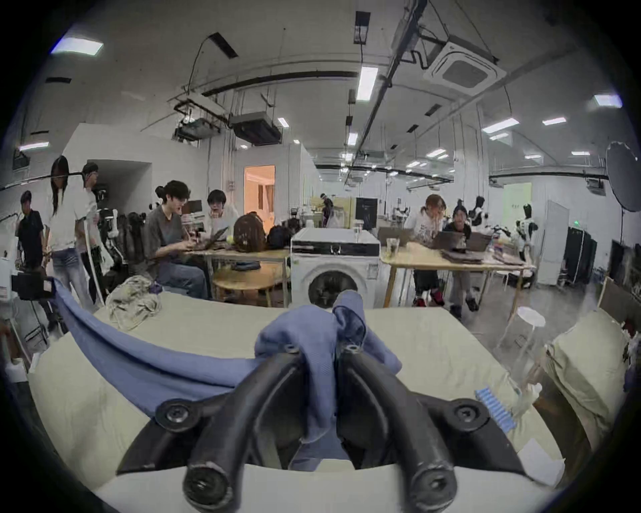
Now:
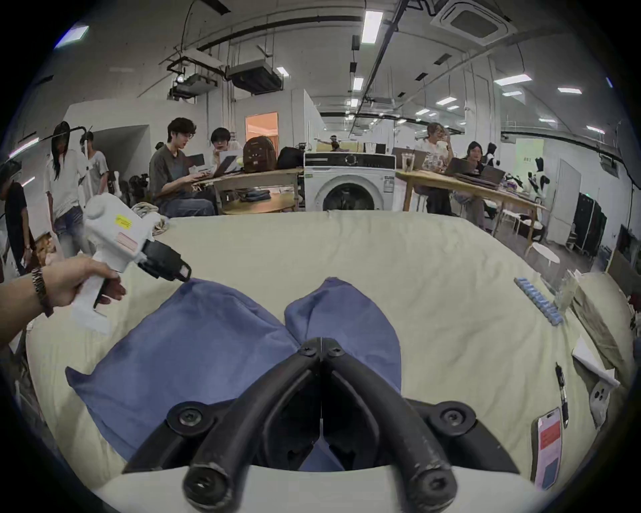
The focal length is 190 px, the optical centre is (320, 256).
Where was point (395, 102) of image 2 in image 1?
[387, 155]
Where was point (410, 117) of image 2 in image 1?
[402, 169]
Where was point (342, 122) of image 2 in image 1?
[337, 173]
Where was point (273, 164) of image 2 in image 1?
[262, 244]
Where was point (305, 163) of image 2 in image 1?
[292, 250]
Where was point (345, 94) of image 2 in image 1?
[340, 146]
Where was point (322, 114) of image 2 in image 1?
[318, 166]
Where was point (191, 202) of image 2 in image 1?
[183, 269]
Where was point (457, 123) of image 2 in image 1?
[446, 171]
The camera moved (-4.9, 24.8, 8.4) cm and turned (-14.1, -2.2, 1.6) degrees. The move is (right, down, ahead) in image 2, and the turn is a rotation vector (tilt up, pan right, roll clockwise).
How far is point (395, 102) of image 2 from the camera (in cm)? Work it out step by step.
Match in image 1: (387, 155)
Lens distortion: too large to triangulate
Depth by eye ≈ 538.9 cm
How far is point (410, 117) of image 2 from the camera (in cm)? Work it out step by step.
Match in image 1: (402, 169)
Lens distortion: too large to triangulate
Depth by eye ≈ 558.9 cm
